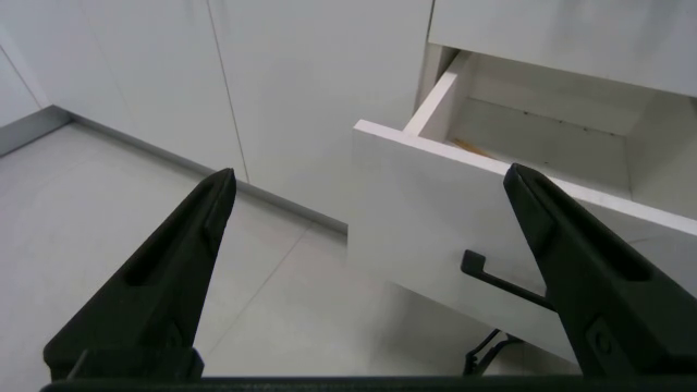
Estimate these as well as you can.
> Looking at this photo, is pixel (540,223) or pixel (494,340) farther from where the picture was taken?
Pixel (494,340).
> Estimate the real-world distance between pixel (457,103) and pixel (344,283).
44.3 cm.
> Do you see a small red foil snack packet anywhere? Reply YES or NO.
NO.
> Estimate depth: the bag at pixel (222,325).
Not found.
